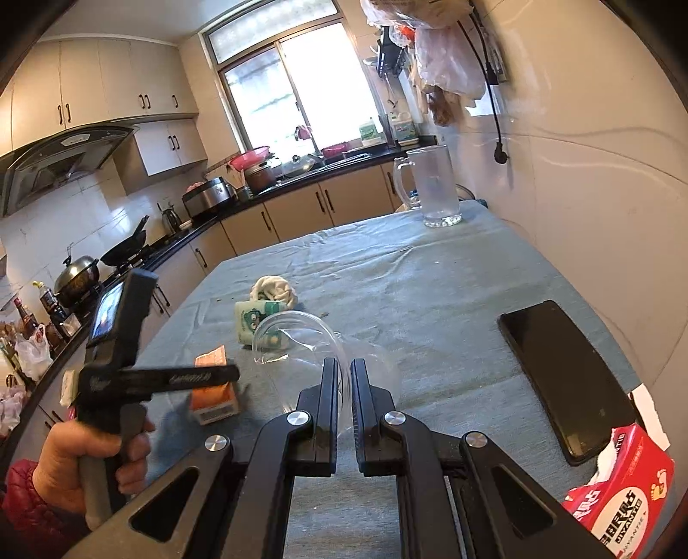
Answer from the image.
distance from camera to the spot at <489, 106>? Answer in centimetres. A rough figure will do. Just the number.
47
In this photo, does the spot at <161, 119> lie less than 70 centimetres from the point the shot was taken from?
no
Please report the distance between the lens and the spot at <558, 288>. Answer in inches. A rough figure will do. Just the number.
9
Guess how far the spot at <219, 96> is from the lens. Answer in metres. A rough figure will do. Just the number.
1.53
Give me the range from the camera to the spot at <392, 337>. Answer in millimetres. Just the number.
267
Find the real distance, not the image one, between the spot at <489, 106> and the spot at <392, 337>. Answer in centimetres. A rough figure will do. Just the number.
67
